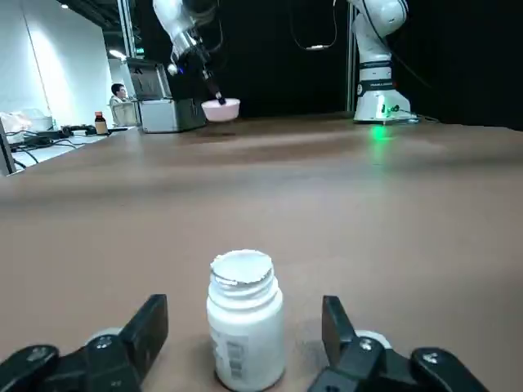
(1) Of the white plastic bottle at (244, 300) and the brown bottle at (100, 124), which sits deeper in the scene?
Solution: the brown bottle
